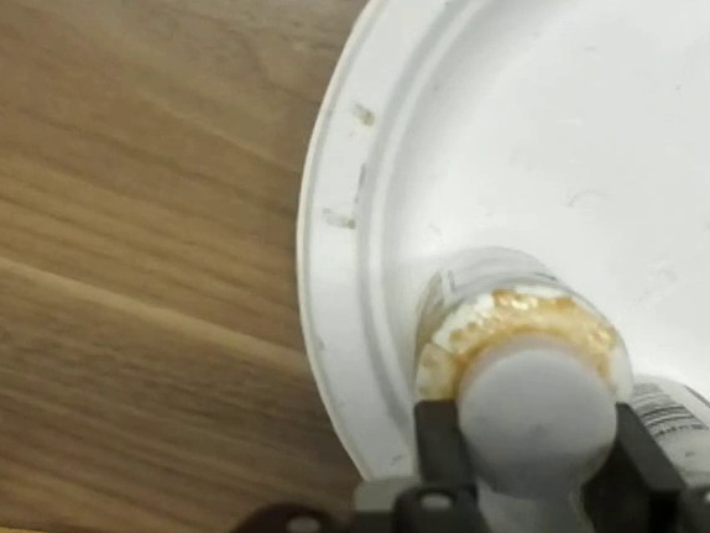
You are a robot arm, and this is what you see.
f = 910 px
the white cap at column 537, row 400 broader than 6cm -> no
